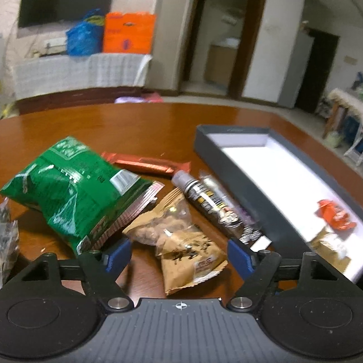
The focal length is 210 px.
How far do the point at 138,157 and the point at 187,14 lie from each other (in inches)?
91.27

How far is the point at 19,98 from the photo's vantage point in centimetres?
128.8

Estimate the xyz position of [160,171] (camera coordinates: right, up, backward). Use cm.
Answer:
(-2.7, 1.3, -26.8)

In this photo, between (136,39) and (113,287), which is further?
(136,39)

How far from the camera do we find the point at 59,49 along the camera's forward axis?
4.862 feet

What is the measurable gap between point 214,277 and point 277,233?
7.8cm

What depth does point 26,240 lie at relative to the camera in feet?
0.516

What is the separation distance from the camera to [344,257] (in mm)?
161

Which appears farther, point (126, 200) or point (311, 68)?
point (311, 68)

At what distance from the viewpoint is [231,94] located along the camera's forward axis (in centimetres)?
282.1

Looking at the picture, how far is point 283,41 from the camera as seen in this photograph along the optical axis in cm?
231.9

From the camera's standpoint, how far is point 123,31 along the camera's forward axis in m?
1.356

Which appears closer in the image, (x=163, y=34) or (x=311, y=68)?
(x=163, y=34)

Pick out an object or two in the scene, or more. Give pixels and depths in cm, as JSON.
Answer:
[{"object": "green bag", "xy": [73, 190], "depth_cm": 14.1}, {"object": "red bar", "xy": [146, 163], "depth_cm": 26.8}, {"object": "brown table", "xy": [148, 126], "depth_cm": 41.0}, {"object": "dark tube", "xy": [213, 207], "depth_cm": 21.5}]

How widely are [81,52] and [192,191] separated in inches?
68.16

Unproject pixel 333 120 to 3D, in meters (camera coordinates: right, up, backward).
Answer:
(1.949, 0.824, -2.086)

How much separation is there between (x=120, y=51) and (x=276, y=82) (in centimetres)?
239.9

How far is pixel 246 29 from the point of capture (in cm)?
220.8
